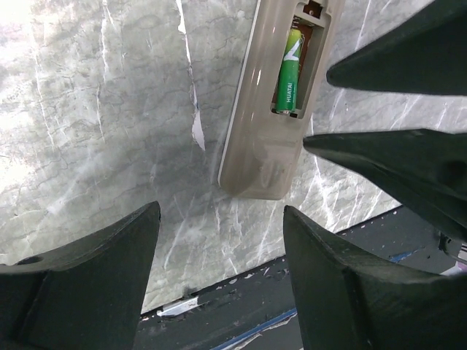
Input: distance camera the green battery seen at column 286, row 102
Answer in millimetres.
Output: 151 mm
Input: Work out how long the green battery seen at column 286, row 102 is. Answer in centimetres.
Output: 4.5 cm
